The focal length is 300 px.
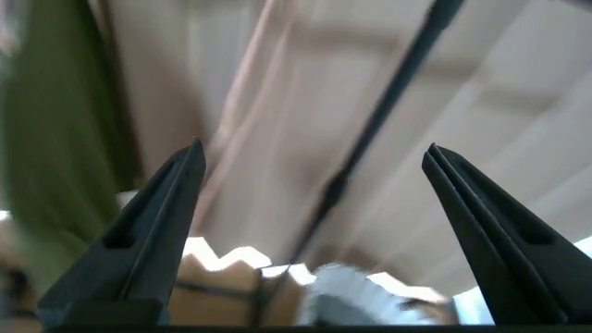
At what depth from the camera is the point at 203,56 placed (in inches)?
20.14

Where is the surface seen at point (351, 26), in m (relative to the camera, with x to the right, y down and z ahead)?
(0.090, -0.223, 0.469)

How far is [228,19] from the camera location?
18.12 inches

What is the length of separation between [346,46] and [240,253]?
32.12 inches

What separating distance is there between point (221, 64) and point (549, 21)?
0.542 metres

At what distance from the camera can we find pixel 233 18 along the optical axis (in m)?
0.459

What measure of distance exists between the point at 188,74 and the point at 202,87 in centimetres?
3.5

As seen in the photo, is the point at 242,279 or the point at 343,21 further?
the point at 242,279

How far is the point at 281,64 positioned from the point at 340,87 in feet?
0.397

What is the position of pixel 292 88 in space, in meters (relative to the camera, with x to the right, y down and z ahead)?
(-0.004, -0.151, 0.571)

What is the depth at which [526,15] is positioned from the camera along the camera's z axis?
0.464 meters

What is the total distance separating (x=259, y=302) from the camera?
0.997 m

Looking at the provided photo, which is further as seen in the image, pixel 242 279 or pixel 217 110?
pixel 242 279

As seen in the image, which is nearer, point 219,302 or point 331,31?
point 331,31

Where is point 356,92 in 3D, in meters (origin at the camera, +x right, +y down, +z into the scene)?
(0.120, -0.144, 0.578)

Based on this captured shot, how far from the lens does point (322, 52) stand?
50.7cm

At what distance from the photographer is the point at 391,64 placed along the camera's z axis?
52.8 centimetres

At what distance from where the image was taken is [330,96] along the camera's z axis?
0.586 meters

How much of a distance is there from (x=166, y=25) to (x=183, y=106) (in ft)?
0.572

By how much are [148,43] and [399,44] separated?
0.419m

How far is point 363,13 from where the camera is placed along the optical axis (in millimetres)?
450
